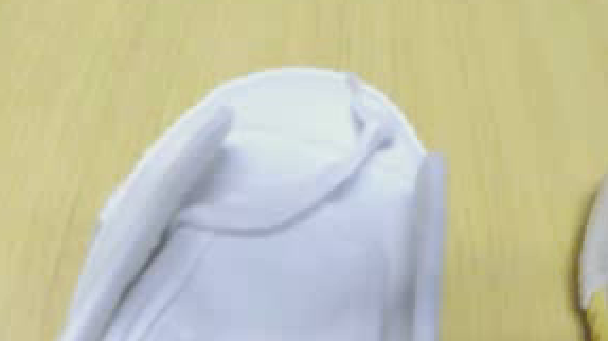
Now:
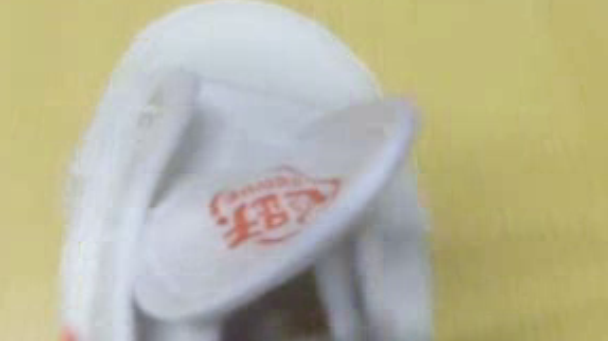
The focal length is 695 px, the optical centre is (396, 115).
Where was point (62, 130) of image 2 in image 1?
[534, 234]
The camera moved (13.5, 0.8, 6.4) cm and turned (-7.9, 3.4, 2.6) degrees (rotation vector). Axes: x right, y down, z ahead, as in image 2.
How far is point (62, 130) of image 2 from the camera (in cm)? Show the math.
In image 1: (534, 234)
Lens distortion: too large to triangulate
Depth: about 18.9 cm
